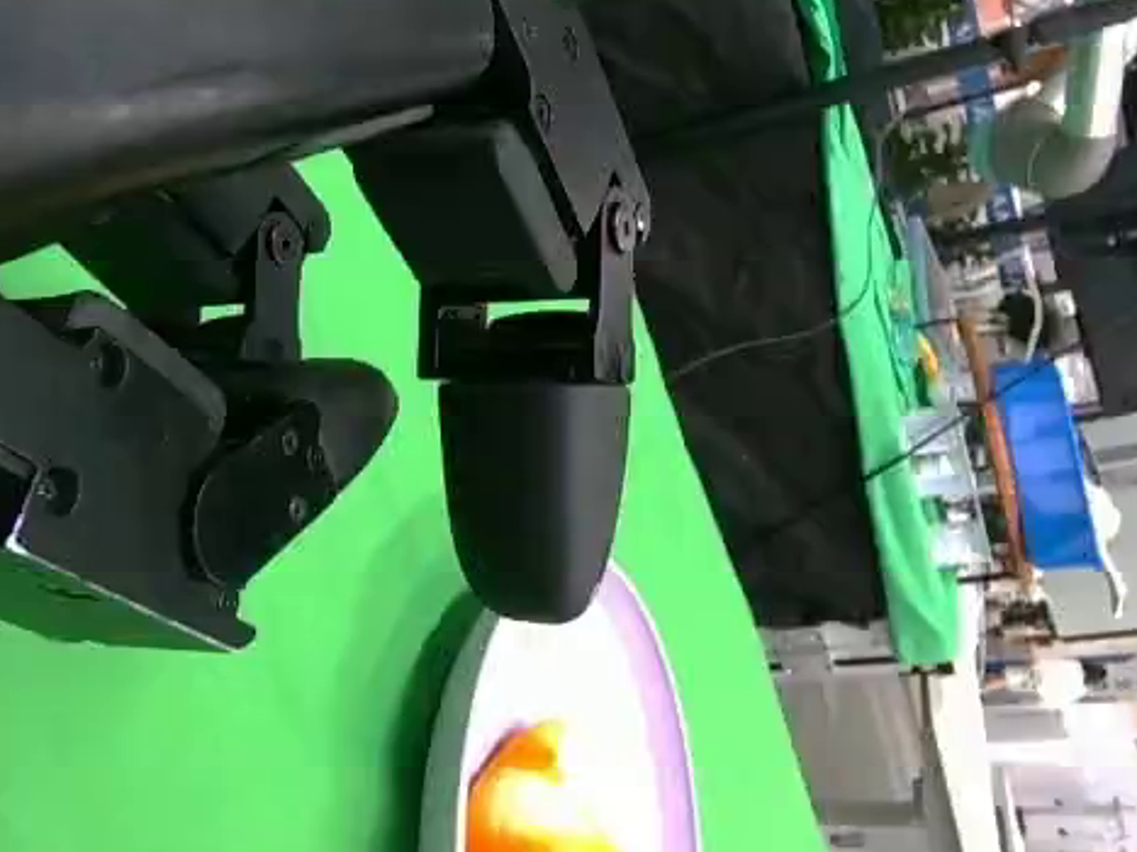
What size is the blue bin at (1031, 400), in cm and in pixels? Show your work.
True span ~ 23.9 cm
Edge pixels: (1027, 364), (1067, 567)
Apparent span = sqrt((1067 - 1027)**2 + (567 - 364)**2) = 207 px
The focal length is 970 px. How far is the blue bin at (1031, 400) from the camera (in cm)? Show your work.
Depth = focal length * true span / apparent span = 970 * 23.9 / 207 = 112.0 cm
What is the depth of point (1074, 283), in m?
2.370
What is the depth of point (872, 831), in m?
1.308
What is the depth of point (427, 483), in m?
0.322
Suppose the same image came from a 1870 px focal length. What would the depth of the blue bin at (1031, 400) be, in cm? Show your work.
Depth = focal length * true span / apparent span = 1870 * 23.9 / 207 = 215.9 cm
